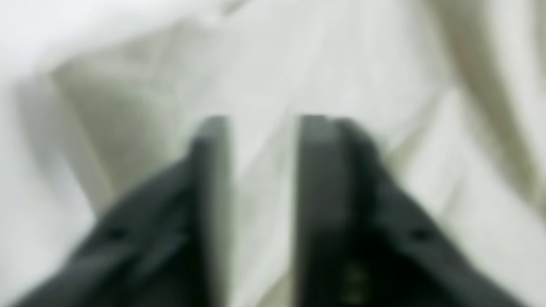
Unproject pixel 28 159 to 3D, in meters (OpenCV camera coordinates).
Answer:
(-0.081, 0.002, 0.178)

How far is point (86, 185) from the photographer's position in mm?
180

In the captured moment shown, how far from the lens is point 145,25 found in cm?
18.9

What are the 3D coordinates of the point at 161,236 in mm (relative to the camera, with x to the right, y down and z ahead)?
(-18, 14, 85)

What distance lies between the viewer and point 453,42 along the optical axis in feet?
0.692

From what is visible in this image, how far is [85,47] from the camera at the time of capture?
0.606ft

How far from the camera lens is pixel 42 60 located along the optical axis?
18.2cm

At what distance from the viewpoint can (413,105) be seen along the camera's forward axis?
0.671 feet

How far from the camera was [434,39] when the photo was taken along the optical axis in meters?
0.210

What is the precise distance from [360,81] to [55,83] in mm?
108

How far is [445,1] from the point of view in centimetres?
21.0

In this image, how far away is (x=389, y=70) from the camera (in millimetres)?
205

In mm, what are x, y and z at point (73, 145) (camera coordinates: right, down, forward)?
(-67, -2, 181)
